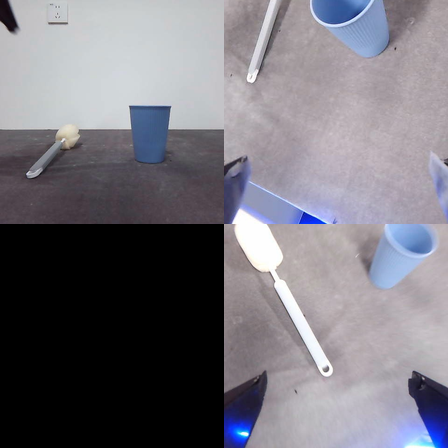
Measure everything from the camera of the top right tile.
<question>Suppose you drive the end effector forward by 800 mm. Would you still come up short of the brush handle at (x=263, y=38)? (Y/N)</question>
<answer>N</answer>
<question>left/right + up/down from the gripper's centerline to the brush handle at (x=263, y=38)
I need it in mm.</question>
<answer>Left: 134 mm, up: 27 mm</answer>
